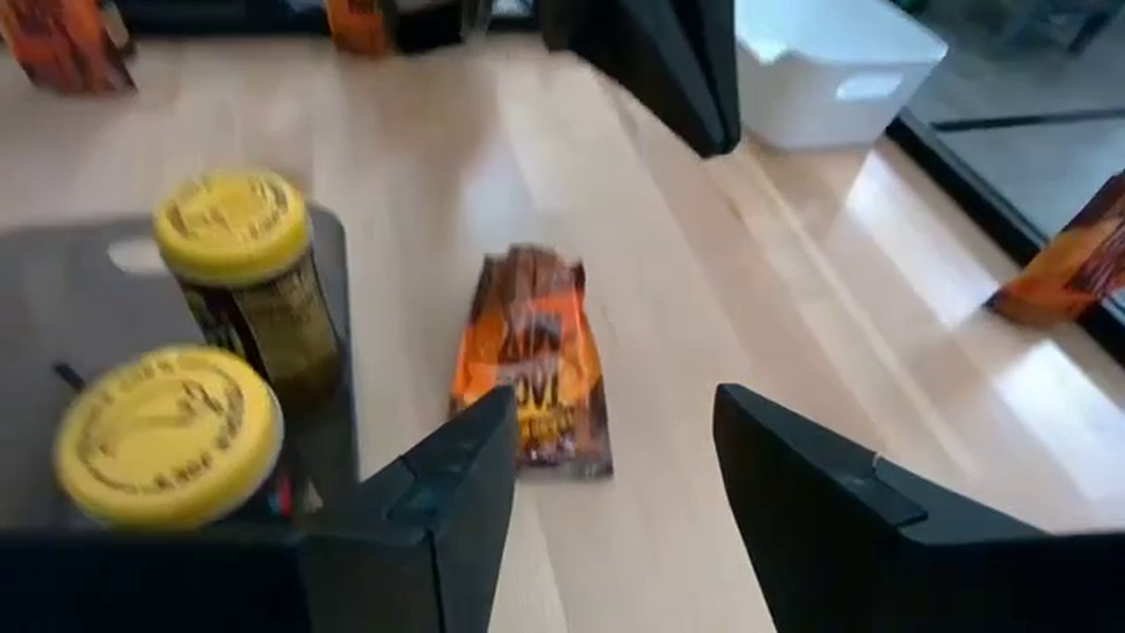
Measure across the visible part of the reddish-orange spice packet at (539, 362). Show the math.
Real size ≈ 7.3 cm
Edges: (455, 372), (598, 356)
Size in the image = √((598 − 455)² + (372 − 356)²) = 144 px
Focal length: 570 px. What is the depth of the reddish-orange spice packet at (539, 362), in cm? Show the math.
Distance = focal length × real size / size in the image = 570 × 7.3 / 144 = 28.9 cm
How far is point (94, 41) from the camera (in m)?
0.381
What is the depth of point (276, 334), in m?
0.223
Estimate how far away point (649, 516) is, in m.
0.265
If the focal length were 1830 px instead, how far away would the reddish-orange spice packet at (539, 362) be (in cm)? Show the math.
Distance = focal length × real size / size in the image = 1830 × 7.3 / 144 = 92.8 cm
